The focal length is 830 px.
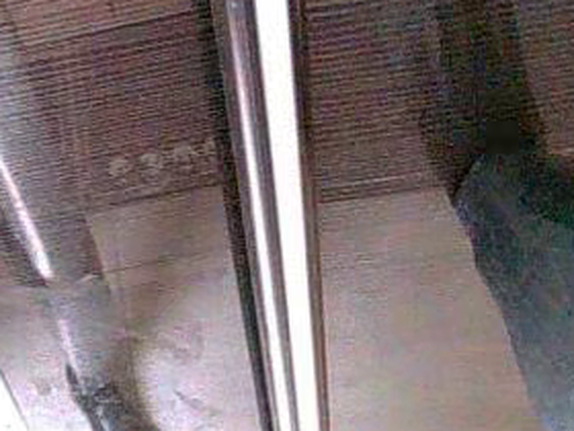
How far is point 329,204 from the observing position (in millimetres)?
111

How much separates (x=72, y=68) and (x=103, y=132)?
0.44 inches

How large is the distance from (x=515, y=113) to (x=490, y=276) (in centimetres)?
1.9

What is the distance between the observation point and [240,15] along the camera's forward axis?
0.088 metres

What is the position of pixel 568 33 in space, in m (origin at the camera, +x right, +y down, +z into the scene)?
(0.031, -0.020, 0.095)

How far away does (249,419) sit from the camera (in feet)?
0.535

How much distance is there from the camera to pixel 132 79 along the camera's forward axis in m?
0.096

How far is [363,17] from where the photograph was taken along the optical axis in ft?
0.295

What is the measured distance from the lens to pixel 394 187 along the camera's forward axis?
0.110m

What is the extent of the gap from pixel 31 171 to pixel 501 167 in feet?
0.194

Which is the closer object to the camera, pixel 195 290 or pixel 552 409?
pixel 552 409

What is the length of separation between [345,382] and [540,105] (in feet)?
0.219

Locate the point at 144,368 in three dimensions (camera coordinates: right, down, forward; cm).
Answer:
(-2.6, 2.7, 15.0)

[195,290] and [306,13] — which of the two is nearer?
[306,13]

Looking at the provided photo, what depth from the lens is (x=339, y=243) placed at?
0.387 feet

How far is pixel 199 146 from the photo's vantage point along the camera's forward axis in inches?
4.14

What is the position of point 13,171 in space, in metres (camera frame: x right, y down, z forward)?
(-0.037, -0.006, 0.107)

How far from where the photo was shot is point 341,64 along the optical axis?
94 millimetres
